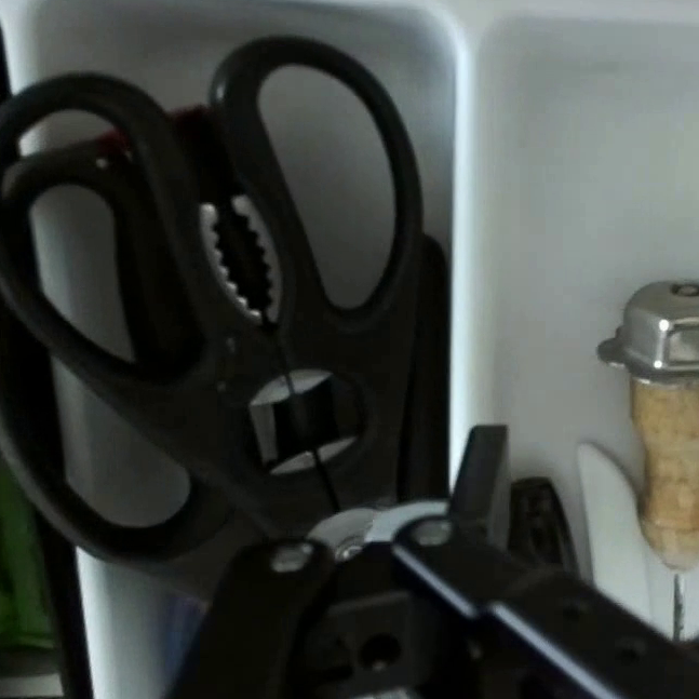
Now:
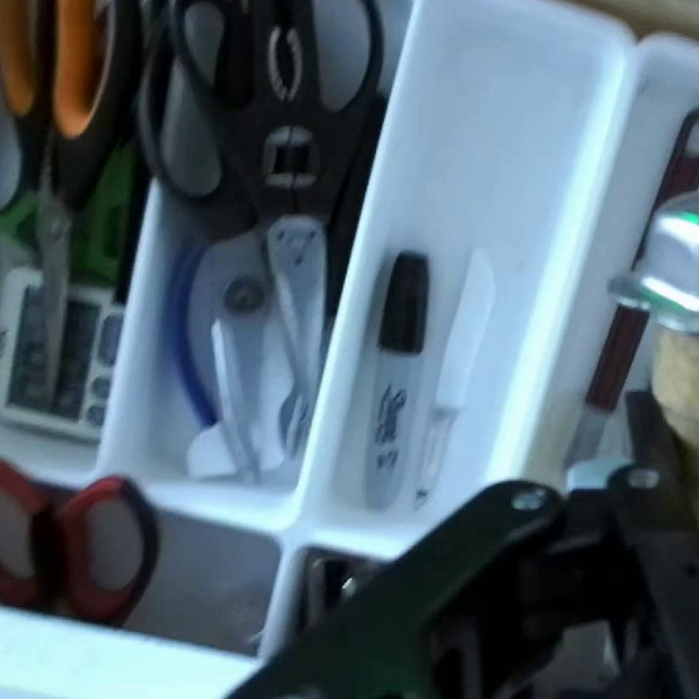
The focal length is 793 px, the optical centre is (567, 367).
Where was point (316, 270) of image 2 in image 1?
hidden
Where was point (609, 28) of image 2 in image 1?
out of view
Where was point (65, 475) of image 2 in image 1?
out of view
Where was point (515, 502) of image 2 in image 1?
on the gripper
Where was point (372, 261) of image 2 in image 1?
hidden
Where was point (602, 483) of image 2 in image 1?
on the gripper
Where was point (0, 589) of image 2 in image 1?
out of view
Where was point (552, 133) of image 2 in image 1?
out of view
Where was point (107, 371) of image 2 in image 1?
out of view
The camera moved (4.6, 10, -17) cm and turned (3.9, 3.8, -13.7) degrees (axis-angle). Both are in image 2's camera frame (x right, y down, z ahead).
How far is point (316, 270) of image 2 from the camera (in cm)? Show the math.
Match in image 1: hidden, so can't triangulate
Depth by eye ≈ 37.0 cm
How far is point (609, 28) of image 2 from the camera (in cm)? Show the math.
Match in image 1: out of view, so can't triangulate
Depth by eye ≈ 35.0 cm
